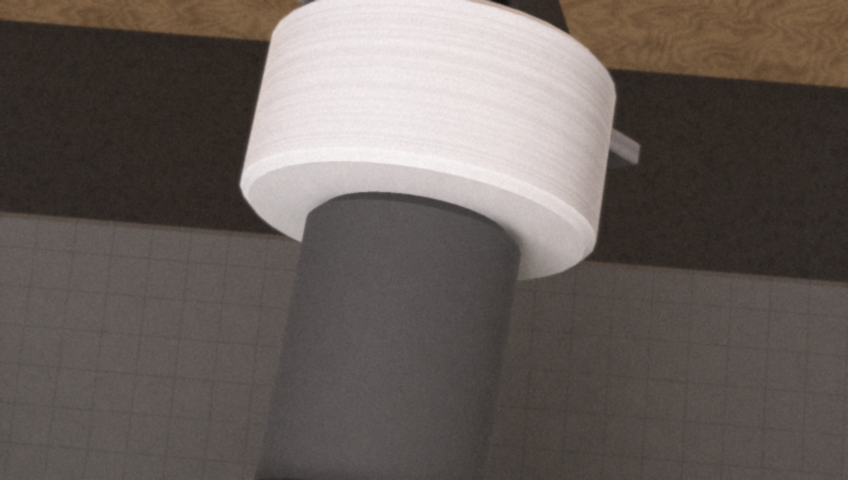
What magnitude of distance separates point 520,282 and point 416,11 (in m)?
0.167

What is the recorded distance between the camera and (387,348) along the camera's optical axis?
303 mm

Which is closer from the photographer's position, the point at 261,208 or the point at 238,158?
the point at 261,208

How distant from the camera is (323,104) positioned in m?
0.309

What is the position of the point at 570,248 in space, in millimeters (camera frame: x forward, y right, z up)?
(333, 32, -2)

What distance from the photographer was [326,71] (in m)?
0.311

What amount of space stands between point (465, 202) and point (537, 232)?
20 millimetres

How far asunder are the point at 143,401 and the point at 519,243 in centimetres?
16.9

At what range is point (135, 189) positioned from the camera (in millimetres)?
1291

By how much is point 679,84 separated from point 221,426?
91.2 centimetres

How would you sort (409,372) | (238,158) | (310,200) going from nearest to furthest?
(409,372) → (310,200) → (238,158)

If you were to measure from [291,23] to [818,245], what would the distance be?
3.340ft

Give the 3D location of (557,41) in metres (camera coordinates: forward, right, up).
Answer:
(0.316, 0.028, 0.042)

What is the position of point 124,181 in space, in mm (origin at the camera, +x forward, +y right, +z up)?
(1292, -258, 50)

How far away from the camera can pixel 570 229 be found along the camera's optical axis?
32.1 cm

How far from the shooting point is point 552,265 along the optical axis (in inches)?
13.65

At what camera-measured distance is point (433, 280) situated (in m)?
0.308

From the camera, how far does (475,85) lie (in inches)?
11.99

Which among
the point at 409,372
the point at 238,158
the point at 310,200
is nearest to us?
the point at 409,372

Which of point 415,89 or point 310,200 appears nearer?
point 415,89

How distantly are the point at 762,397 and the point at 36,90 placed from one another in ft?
3.201

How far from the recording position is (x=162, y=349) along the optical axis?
46.0 cm
